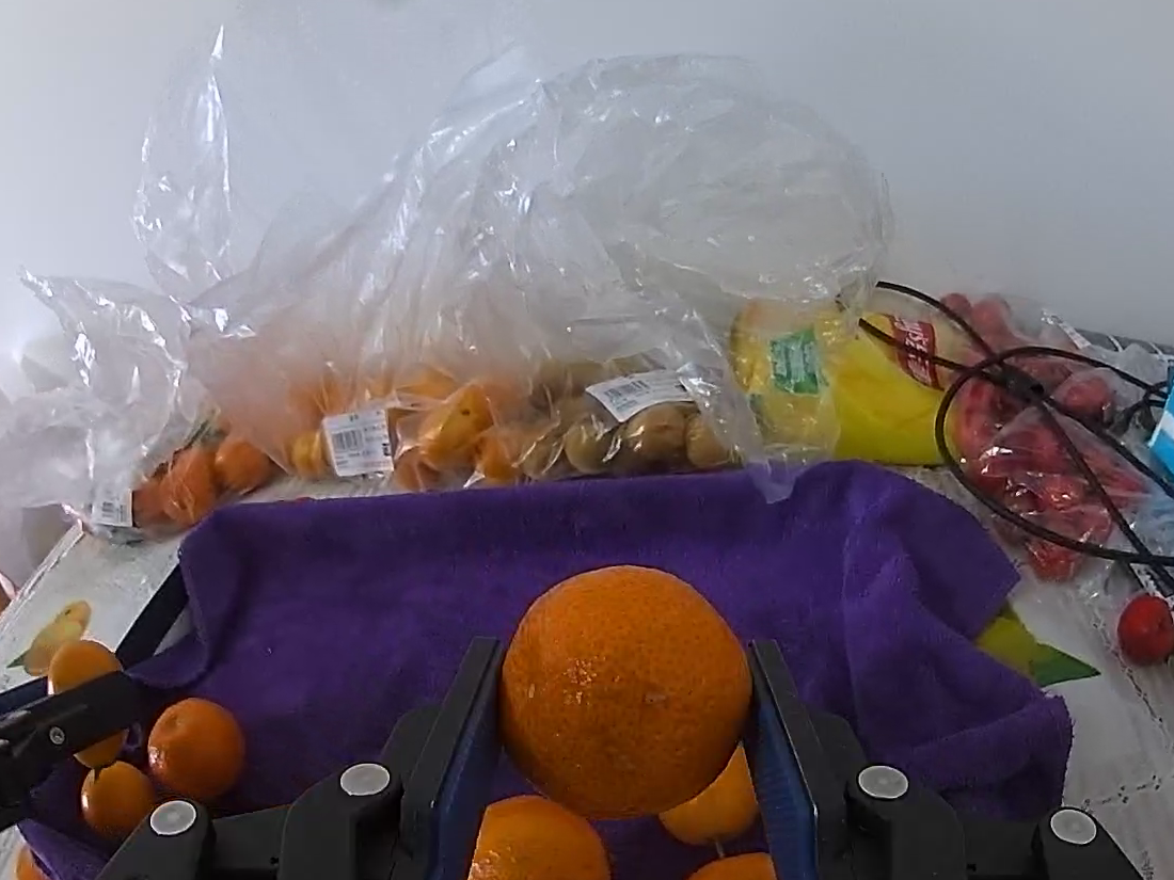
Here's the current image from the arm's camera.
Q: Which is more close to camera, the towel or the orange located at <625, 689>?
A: The orange
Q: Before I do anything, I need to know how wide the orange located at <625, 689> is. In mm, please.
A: 40 millimeters
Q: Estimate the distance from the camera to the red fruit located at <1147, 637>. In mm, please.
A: 185 millimeters
